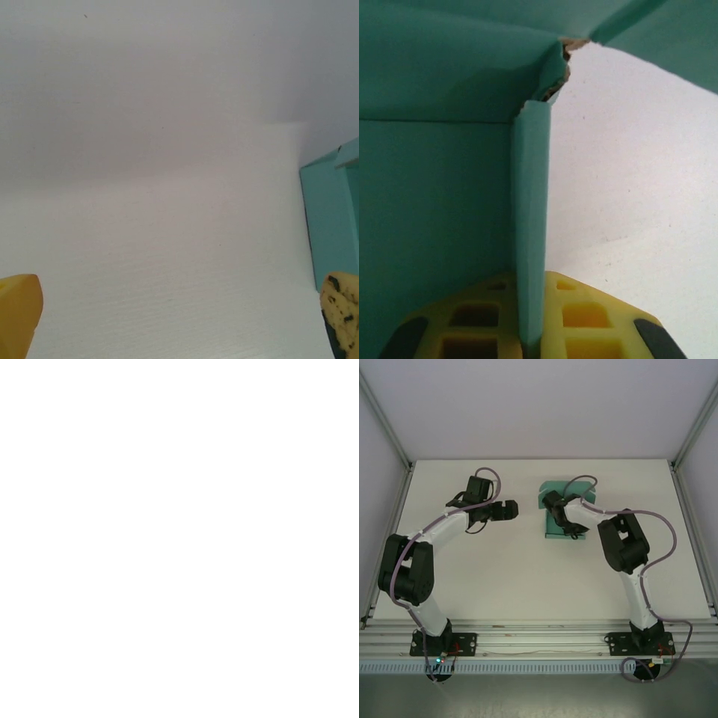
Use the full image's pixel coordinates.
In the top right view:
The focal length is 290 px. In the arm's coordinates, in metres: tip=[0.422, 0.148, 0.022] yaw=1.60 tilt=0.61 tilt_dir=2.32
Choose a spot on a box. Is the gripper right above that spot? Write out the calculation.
Box: at (405, 209)
Spot straight below the gripper: (529, 283)
Gap right in the image: about -0.037 m
Gap up in the image: about 0.027 m
Image right, in the arm's axes = (cos(yaw), sin(yaw)) = (cos(1.60), sin(1.60)) = (-0.029, 1.000)
Image up, in the arm's axes = (-sin(yaw), cos(yaw)) = (-1.000, -0.029)
Move = gap right * image right + gap up * image up = -0.037 * (-0.029, 1.000) + 0.027 * (-1.000, -0.029) = (-0.026, -0.038) m
Target = tip + move = (0.422, 0.148) + (-0.026, -0.038) = (0.396, 0.110) m
Length of the move = sqrt((-0.026)^2 + (-0.038)^2) = 0.046 m
Lined up (within 0.02 m)? 0.046 >= 0.02, so no
